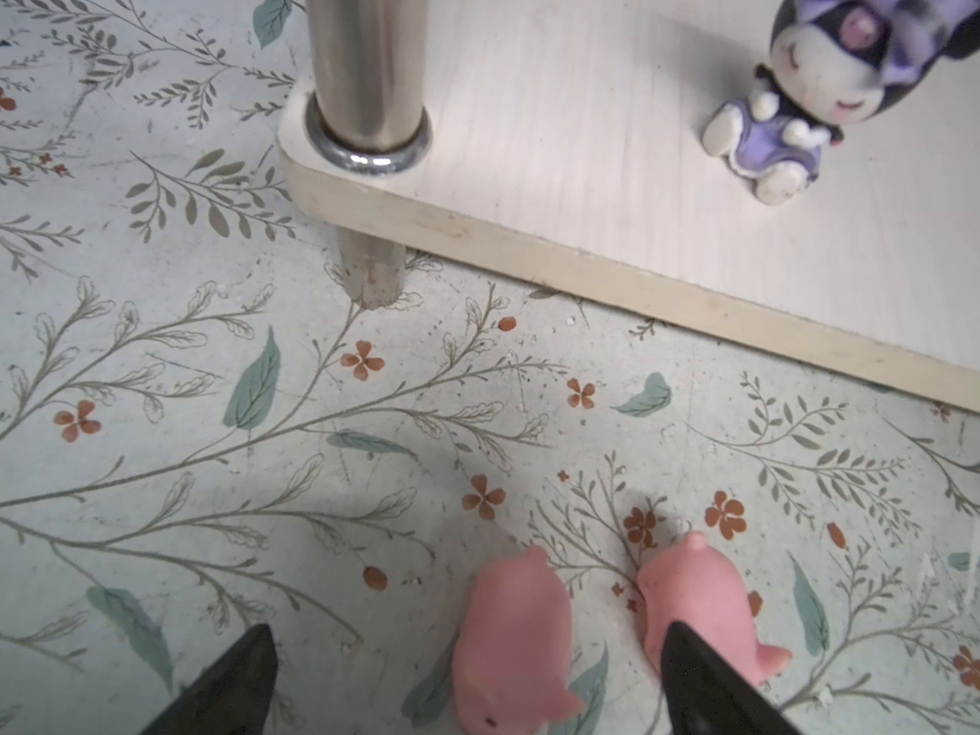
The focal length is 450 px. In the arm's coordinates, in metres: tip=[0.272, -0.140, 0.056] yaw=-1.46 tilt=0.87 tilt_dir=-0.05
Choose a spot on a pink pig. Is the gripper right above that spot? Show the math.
Pink pig: at (513, 649)
Spot straight below the gripper: (436, 635)
Offset right in the picture ≈ 0.018 m
Offset up in the picture ≈ -0.002 m
Picture right, in the arm's axes = (cos(yaw), sin(yaw)) = (cos(-1.46), sin(-1.46)) = (0.111, -0.994)
Picture up, in the arm's axes = (-sin(yaw), cos(yaw)) = (0.994, 0.111)
Move = offset right · picture right + offset up · picture up = 0.018 · (0.111, -0.994) + (-0.002) · (0.994, 0.111) = (0.000, -0.018) m
New position = tip + move = (0.272, -0.140) + (0.000, -0.018) = (0.272, -0.158) m
Distance to move = √(0.000² + (-0.018)²) = 0.018 m
Lined up (within 0.02 m)? 0.018 < 0.02, so yes
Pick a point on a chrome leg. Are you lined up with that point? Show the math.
Chrome leg: at (368, 37)
Spot straight below the gripper: (436, 635)
Offset right in the picture ≈ -0.027 m
Offset up in the picture ≈ 0.102 m
Picture right, in the arm's axes = (cos(yaw), sin(yaw)) = (cos(-1.46), sin(-1.46)) = (0.111, -0.994)
Picture up, in the arm's axes = (-sin(yaw), cos(yaw)) = (0.994, 0.111)
Move = offset right · picture right + offset up · picture up = -0.027 · (0.111, -0.994) + 0.102 · (0.994, 0.111) = (0.098, 0.038) m
New position = tip + move = (0.272, -0.140) + (0.098, 0.038) = (0.370, -0.102) m
Distance to move = √(0.098² + 0.038²) = 0.105 m
Lined up (within 0.02 m)? 0.105 ≥ 0.02, so no
